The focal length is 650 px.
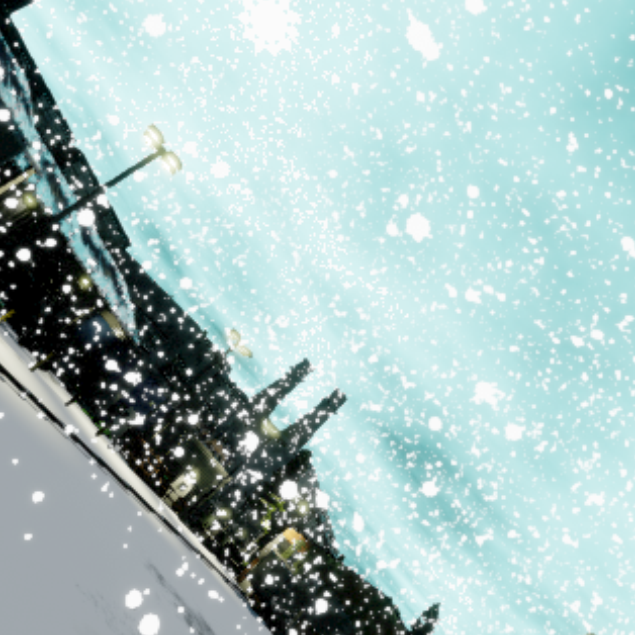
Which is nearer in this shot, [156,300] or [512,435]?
[512,435]

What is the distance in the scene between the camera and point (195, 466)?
5431 cm

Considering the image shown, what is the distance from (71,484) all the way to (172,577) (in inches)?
303

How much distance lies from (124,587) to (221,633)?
39.6 ft

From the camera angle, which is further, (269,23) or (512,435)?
(512,435)

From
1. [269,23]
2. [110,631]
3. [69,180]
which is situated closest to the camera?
[269,23]

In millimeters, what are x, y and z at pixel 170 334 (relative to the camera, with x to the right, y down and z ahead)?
(-11529, 1072, 51558)

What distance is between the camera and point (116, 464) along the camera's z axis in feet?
117

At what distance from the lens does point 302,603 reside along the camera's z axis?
6391 cm

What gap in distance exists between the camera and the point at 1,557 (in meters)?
9.60

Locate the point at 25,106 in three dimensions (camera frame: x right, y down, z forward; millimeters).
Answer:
(-13089, -9611, 28550)

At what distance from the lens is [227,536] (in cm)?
6170

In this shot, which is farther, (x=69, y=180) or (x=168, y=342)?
(x=168, y=342)

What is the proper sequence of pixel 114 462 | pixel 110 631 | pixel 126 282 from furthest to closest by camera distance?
pixel 126 282 > pixel 114 462 > pixel 110 631

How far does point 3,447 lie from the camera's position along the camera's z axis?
14.8 metres

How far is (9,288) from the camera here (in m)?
39.7

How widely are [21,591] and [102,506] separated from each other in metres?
13.3

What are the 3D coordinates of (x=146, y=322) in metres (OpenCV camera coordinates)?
(-13.71, 0.12, 52.52)

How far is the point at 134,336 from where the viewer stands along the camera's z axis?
163 feet

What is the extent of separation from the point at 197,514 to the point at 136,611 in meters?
38.9

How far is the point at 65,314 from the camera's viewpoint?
51.4 meters

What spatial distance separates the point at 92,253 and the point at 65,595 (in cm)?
3614

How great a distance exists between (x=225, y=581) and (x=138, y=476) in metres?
13.1
